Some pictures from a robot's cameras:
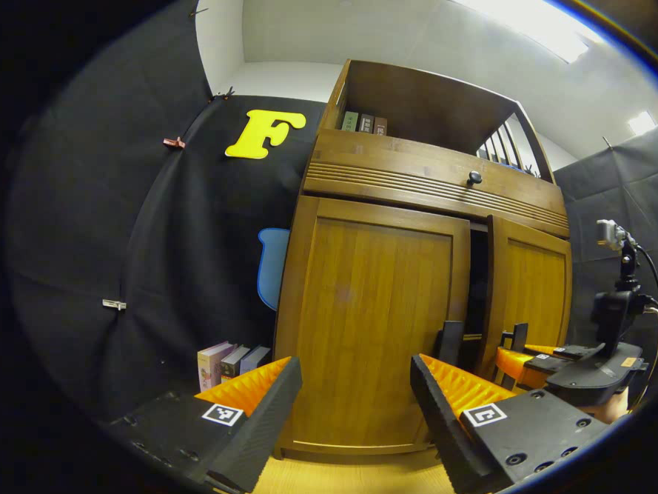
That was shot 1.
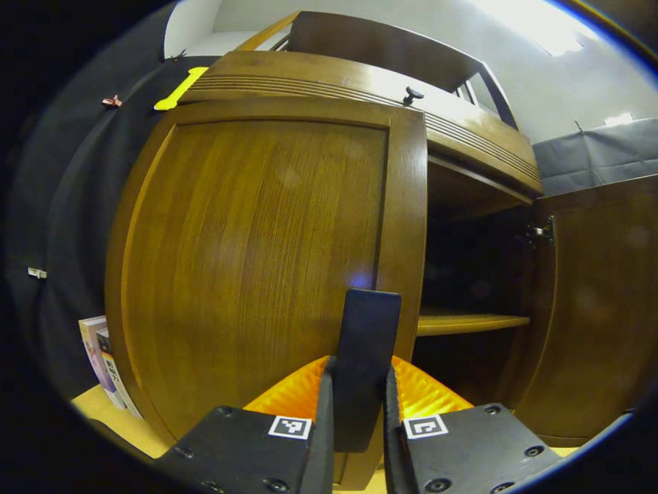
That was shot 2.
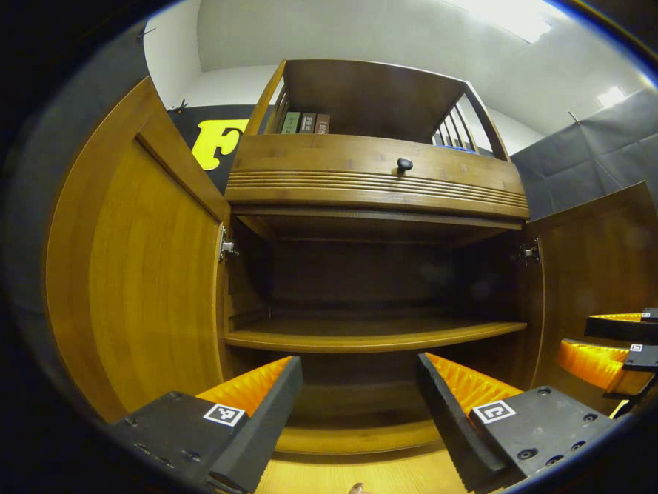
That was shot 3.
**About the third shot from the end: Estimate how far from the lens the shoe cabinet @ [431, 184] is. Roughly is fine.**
It's 35 centimeters away.

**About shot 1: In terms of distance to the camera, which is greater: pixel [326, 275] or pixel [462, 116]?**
Pixel [462, 116] is more distant.

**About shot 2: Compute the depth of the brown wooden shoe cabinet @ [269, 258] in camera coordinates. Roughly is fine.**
Maybe 17 centimeters.

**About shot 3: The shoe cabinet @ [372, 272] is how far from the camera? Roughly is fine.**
The shoe cabinet @ [372, 272] sits about 66 centimeters away.

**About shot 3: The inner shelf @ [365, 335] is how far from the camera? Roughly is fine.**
It's roughly 37 centimeters from the lens.

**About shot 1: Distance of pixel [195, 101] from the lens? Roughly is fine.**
Somewhere near 76 centimeters.

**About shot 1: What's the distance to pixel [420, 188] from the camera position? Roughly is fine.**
The depth is 35 centimeters.

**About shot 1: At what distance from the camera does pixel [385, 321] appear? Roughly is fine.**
31 centimeters or so.

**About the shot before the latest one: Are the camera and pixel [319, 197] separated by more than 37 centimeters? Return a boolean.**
False

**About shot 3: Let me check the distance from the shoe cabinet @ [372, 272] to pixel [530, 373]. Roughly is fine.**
approx 51 centimeters

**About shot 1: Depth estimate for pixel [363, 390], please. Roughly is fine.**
That's 29 centimeters.

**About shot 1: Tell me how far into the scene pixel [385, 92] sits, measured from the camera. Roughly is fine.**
62 centimeters.

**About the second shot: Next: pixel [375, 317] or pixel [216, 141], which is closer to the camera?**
Pixel [375, 317].

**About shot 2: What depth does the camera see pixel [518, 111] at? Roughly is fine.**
138 centimeters, roughly.

